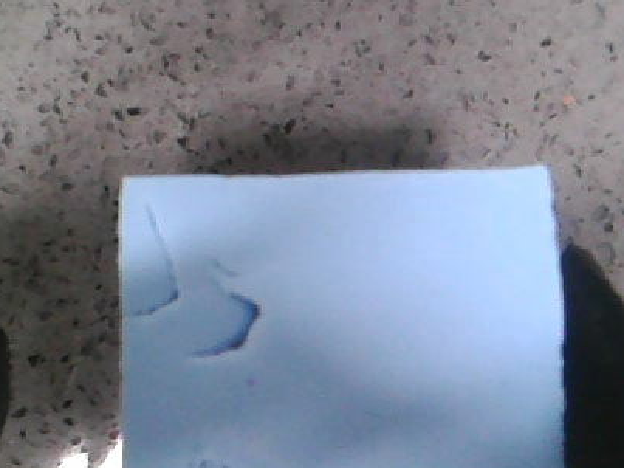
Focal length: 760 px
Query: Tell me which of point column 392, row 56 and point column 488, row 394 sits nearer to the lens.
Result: Point column 488, row 394
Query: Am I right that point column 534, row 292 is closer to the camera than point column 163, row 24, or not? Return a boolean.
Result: True
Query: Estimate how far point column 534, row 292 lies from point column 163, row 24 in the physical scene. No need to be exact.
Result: Approx. 4 inches
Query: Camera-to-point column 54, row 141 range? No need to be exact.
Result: Approx. 6 inches
